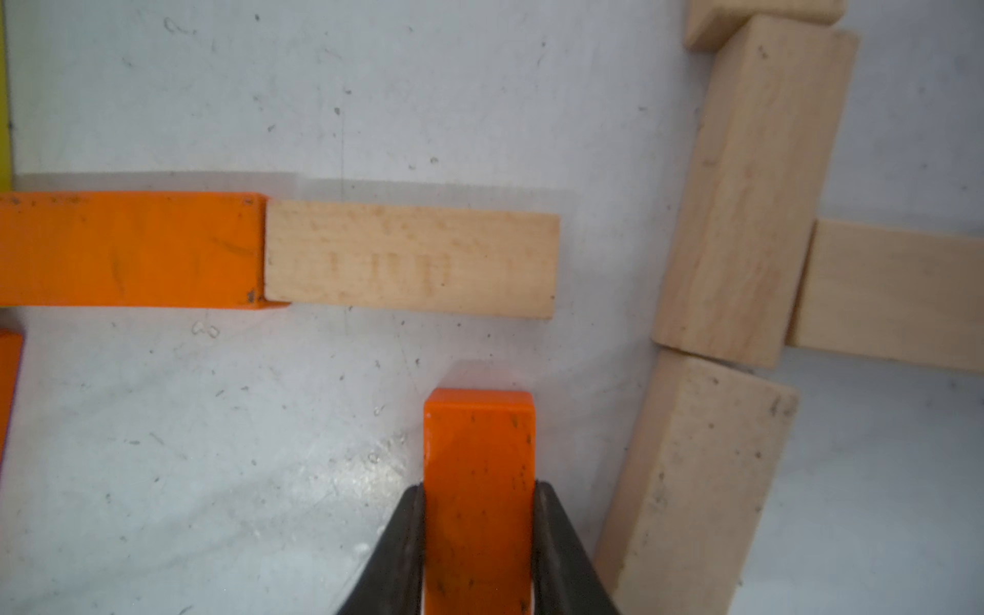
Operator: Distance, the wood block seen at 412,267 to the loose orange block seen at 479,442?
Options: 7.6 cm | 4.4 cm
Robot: 4.4 cm
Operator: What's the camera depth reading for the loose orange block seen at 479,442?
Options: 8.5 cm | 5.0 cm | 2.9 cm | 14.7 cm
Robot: 8.5 cm
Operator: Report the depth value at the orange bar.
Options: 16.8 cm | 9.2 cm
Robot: 9.2 cm
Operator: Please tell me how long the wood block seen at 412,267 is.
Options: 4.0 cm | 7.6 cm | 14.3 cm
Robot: 7.6 cm
